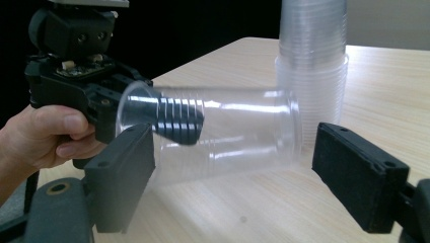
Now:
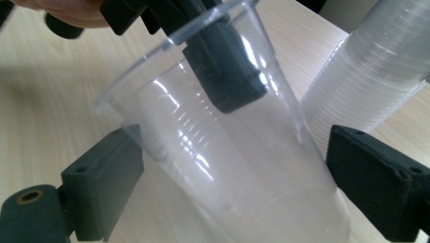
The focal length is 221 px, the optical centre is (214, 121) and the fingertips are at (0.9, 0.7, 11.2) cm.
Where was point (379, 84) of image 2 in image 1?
[318, 74]
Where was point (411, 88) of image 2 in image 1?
[343, 63]
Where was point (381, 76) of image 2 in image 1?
[315, 69]
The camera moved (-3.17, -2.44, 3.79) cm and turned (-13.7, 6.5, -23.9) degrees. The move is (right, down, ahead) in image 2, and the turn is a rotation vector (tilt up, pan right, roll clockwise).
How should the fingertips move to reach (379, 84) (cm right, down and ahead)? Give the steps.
Match in image 1: (318, 74)
Lens distortion: small
With the camera's turn undone = (318, 74) rotated by (13.7, -6.5, 23.9) degrees = (315, 64)
Shift in x = 315 - 379 = -64 px
Pixels from centre = 315 - 214 = 101 px
Depth = (focal length * move right - pixels from centre * move ahead) / shift = (221 * (-3.17) - 101 * 3.79) / (-64) = (-700.57 - 382.79) / (-64) = -1083.36 / (-64) = 16.9 cm
Right of the camera: about 12.8 cm
Down from the camera: about -2.8 cm
From the fingertips = (right, down, depth) - fingertips = (12.8, -2.8, 16.9) - (0.9, 0.7, 11.2) = (11.9, -3.5, 5.7) cm
Between the fingers? no
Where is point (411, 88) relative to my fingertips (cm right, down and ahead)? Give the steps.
Match in image 1: (343, 63)
Lens distortion: small
With the camera's turn undone = (343, 63) rotated by (13.7, -6.5, 23.9) degrees = (341, 64)
Shift in x = 341 - 411 = -70 px
Pixels from centre = 341 - 214 = 127 px
Depth = (focal length * move right - pixels from centre * move ahead) / shift = (221 * (-3.17) - 127 * 3.79) / (-70) = (-700.57 - 481.33) / (-70) = -1181.9 / (-70) = 16.9 cm
Right of the camera = (x - centre x) * depth / focal length = (411 - 214) * 16.9 / 221 = 15.1 cm
Down from the camera = (y - centre y) * depth / focal length = (88 - 121) * 16.9 / 221 = -2.5 cm
From the fingertips = (right, down, depth) - fingertips = (15.1, -2.5, 16.9) - (0.9, 0.7, 11.2) = (14.2, -3.2, 5.7) cm
Between the fingers? no
